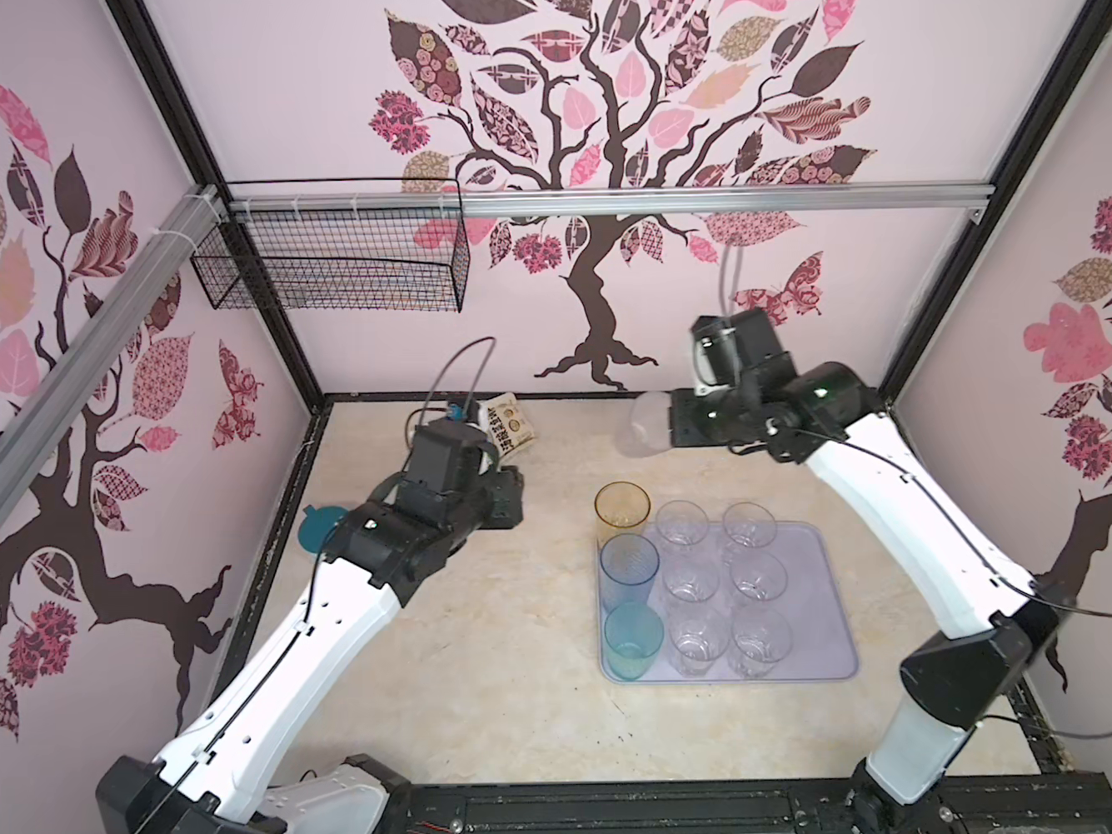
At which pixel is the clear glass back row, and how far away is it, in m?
(760, 576), 0.965 m
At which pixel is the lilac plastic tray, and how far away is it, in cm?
(719, 601), 94.9 cm
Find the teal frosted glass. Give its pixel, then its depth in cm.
(631, 633), 88.8 cm
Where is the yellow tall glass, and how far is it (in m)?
(621, 506), 0.908 m
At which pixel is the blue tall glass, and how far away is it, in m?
(625, 556), 0.904 m
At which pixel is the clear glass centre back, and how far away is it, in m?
(761, 643), 0.893 m
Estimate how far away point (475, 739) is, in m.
0.83
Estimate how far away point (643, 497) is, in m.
0.91
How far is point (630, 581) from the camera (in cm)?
81.5
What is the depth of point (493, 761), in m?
0.81
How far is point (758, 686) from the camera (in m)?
0.87
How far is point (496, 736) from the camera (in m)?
0.83
